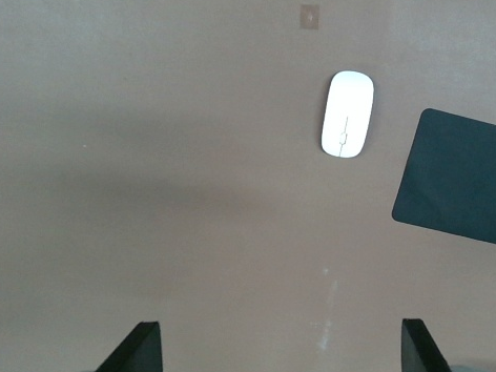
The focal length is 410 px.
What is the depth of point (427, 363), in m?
0.117
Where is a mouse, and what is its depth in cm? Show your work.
Location: (351, 89)
Edges: (340, 157), (354, 72)
Apparent size = √((354 − 340)² + (157 − 72)²) = 86 px
Actual size ≈ 11.3 cm
Distance from the camera = focal length × actual size / apparent size = 410 × 11.3 / 86 = 53.9 cm
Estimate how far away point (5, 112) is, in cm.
53.9
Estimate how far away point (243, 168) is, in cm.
55.9
